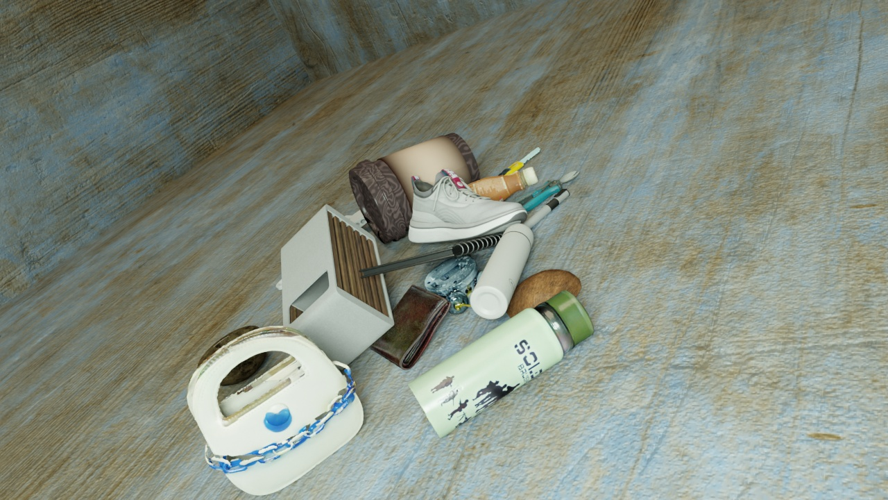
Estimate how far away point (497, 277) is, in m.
0.927
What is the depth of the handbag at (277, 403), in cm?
79.4
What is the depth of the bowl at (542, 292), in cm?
90.8
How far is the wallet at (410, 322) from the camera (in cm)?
94.9
